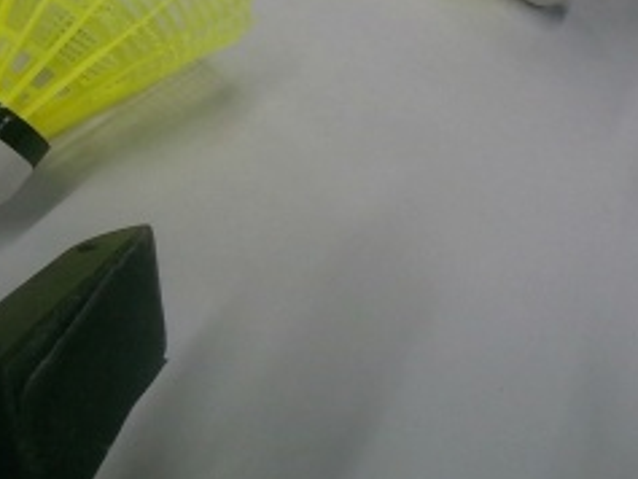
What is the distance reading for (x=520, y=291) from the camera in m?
0.163

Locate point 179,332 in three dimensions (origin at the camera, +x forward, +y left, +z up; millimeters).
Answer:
(133, 31, -20)

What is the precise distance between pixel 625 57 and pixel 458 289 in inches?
6.18

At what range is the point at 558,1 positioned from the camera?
0.234 metres

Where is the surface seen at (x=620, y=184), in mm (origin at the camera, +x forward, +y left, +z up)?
(198, -107, 19)

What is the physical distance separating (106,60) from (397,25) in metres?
0.116

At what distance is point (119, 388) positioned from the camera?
0.261 ft

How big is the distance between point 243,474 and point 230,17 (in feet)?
0.346

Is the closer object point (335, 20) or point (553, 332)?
point (553, 332)

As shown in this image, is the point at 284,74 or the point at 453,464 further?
the point at 284,74

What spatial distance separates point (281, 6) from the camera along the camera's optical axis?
199mm

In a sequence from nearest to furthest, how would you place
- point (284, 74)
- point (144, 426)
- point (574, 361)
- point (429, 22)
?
point (144, 426) < point (574, 361) < point (284, 74) < point (429, 22)

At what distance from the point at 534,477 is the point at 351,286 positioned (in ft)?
0.207

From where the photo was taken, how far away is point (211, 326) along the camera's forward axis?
0.136 meters

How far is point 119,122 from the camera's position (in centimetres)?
15.8

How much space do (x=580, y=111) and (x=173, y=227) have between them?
15.6 centimetres

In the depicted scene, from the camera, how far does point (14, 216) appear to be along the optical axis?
13.8cm

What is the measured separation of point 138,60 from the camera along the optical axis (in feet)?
0.446

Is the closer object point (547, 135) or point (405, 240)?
point (405, 240)

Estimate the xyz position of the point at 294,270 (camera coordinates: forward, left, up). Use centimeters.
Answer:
(14.8, 0.6, -0.8)

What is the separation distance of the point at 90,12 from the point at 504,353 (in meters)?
0.127

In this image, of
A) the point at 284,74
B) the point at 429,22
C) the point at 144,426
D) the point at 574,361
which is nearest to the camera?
the point at 144,426

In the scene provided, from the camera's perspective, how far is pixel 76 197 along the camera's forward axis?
0.144m
